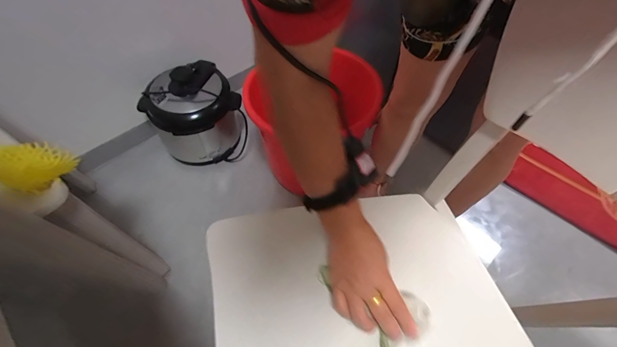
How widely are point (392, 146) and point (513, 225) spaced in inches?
23.36

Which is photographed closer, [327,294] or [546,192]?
[327,294]

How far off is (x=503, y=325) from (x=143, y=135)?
3.714 ft

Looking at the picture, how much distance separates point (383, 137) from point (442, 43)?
8.91 inches

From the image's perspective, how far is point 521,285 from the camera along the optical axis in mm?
860

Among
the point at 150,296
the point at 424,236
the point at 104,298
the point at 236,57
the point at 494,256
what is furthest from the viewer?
the point at 236,57

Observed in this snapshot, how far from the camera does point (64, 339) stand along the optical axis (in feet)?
2.194

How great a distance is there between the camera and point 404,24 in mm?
552

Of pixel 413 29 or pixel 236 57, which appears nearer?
pixel 413 29

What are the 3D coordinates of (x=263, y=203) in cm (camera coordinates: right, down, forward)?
(-14.1, 9.4, 95.2)

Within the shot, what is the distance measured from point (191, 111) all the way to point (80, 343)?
63.0 centimetres

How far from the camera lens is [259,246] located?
17.60 inches

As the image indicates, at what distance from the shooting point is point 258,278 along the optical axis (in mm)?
425

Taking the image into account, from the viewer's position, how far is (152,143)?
3.536 ft

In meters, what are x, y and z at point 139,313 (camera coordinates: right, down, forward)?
(-0.446, 0.368, 0.796)

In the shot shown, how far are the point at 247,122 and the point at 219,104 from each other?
0.357ft

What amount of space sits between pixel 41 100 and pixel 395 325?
1.030 meters

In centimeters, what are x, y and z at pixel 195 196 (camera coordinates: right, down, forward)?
(-37.9, 7.7, 101.9)

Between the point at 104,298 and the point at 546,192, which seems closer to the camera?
the point at 104,298

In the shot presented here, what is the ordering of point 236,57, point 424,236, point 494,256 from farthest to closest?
point 236,57 > point 494,256 > point 424,236

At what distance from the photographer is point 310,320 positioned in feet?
1.342

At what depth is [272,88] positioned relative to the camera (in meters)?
0.280

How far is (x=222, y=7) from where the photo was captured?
85.0cm
